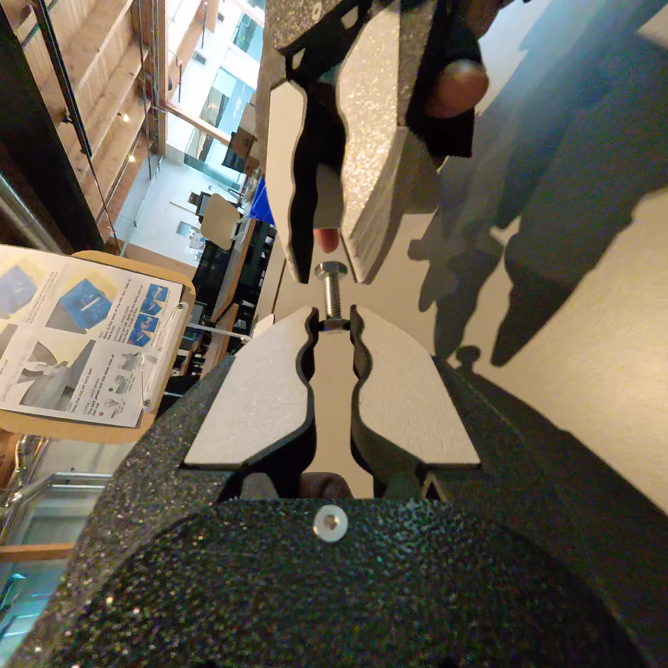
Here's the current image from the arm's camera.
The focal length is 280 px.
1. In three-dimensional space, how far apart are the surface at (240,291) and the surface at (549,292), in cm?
about 194.9 cm
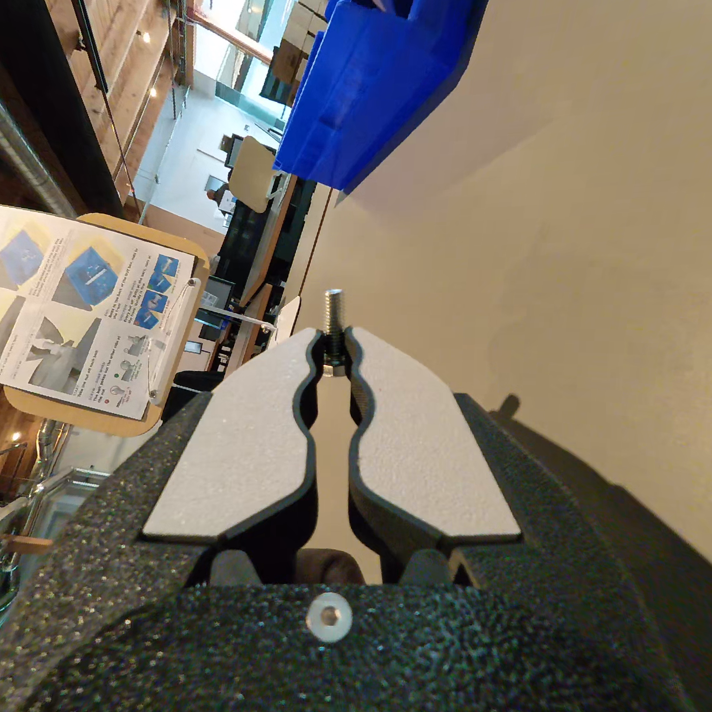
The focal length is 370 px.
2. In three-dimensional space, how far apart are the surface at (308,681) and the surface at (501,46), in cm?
about 33.5 cm
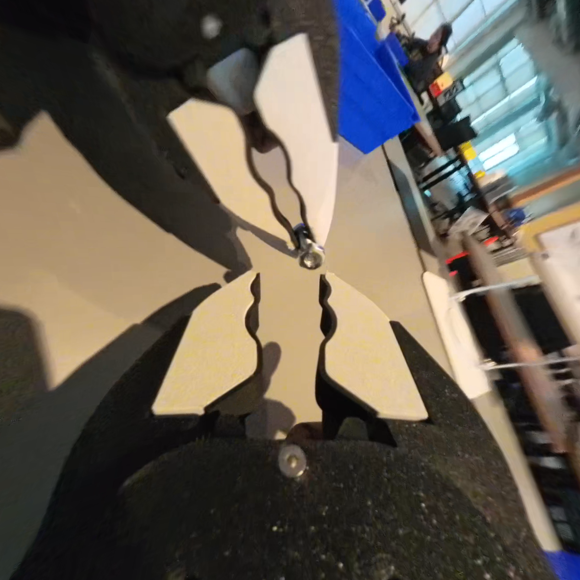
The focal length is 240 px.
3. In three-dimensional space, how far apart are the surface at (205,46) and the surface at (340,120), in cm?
about 37.8 cm
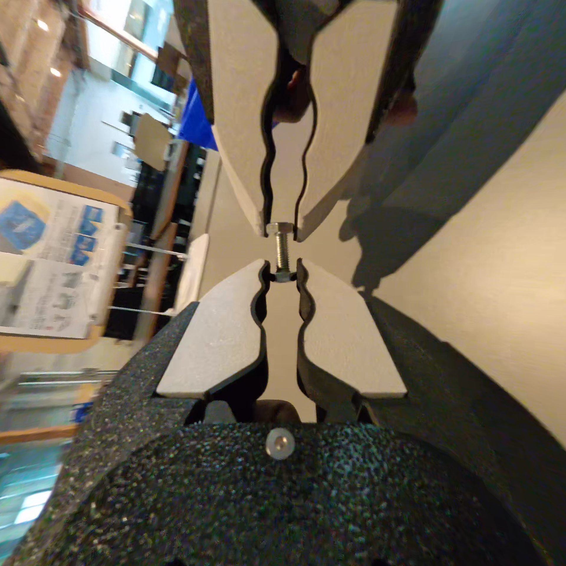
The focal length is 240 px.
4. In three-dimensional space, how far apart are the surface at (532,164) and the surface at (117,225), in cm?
about 60.9 cm
